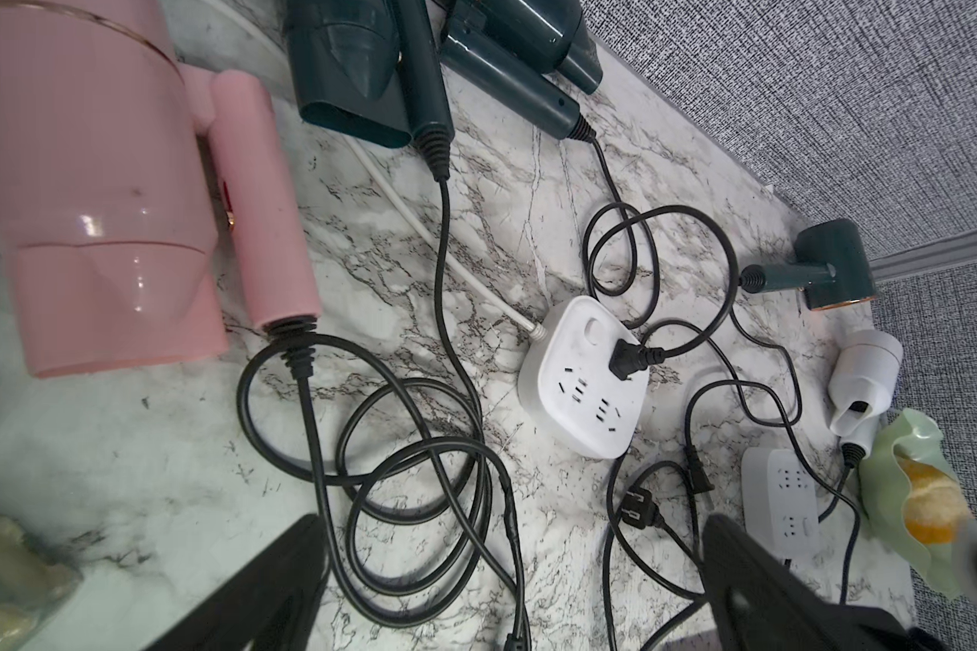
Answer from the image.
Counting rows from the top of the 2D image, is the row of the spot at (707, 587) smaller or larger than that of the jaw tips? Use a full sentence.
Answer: The row number is larger for the spot at (707, 587).
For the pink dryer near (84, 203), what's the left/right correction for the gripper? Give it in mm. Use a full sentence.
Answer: Relative to the jaws, the side-to-side position of the pink dryer near (84, 203) is 147 mm left.
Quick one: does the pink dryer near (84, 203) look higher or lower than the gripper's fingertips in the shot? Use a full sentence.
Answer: The pink dryer near (84, 203) is higher in the shot.
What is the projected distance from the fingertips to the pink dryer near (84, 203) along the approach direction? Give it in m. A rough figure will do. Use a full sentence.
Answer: Counting only the direction the gripper points, the pink dryer near (84, 203) is ahead of the jaw tips by 0.07 m.
